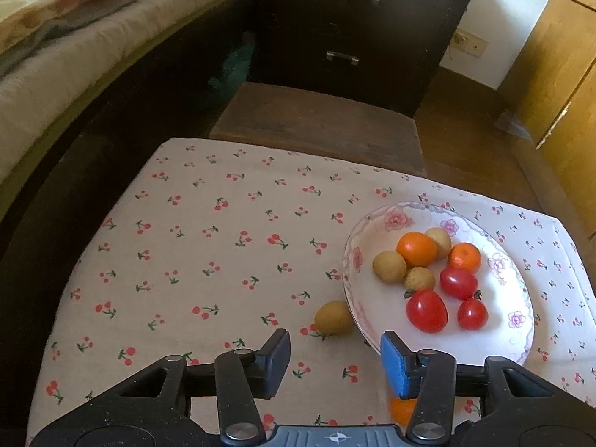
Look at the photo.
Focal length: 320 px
> From where this photo was taken, how far away is the loose longan? In inches, please.
About 8.6 in from the camera.
> What width must the gripper clear to close on the loose longan? In inches, please.
I'd put it at 1.1 in.
> Tell me the distance between the camera and the cherry-print cloth. In inches, please.
I'd say 9.5 in.
> Compare the white floral plate with the dark drawer cabinet: which one is closer to the camera?
The white floral plate, by the look of it.
> Could you estimate how far the dark wooden stool is from the camera? In inches, please.
Somewhere near 15.2 in.
